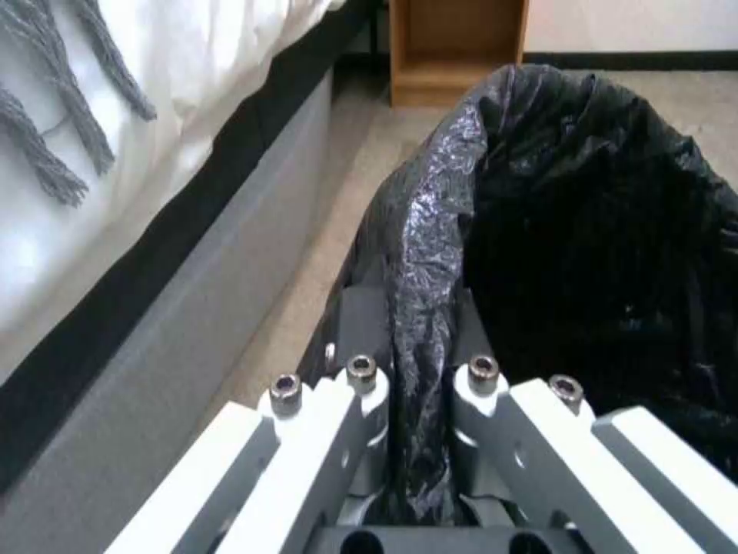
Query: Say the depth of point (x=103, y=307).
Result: That's 355 millimetres.
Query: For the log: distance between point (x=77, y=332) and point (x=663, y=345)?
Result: 438 millimetres
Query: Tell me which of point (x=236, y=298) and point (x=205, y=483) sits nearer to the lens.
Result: Point (x=205, y=483).
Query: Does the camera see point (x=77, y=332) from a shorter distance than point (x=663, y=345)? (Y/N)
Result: N
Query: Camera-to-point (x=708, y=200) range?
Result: Its depth is about 173 millimetres.
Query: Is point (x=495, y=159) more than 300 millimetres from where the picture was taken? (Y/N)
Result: N
